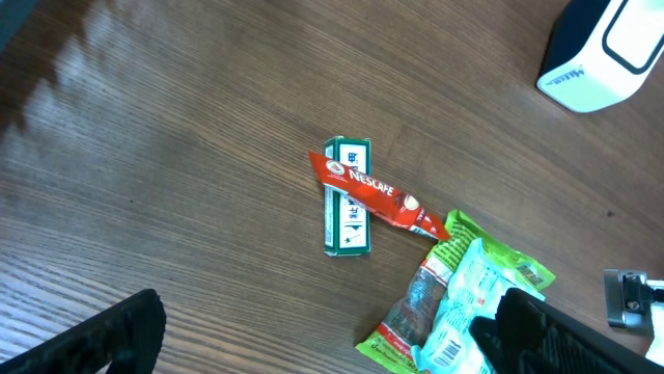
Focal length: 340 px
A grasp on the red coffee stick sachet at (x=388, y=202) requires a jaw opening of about 1.1 inches.
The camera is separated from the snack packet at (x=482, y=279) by 12.2 inches.
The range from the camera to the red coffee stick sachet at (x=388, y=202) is 11.1 inches.
